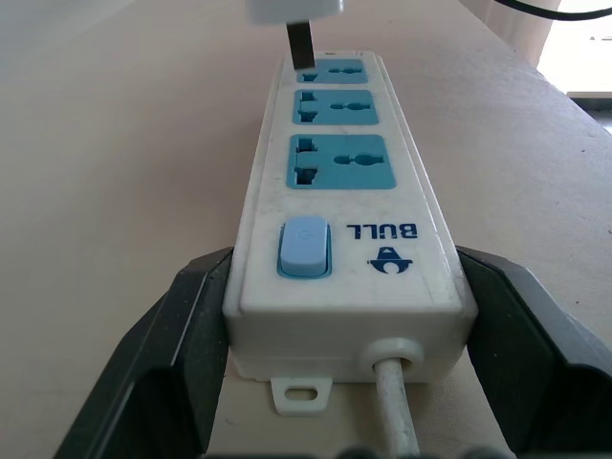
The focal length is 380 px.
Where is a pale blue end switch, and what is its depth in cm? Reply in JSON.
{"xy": [304, 241], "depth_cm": 8.9}
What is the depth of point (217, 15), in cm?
37.5
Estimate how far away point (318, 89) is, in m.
0.162
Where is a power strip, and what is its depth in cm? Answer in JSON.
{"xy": [347, 279], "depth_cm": 8.5}
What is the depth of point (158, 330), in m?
0.065
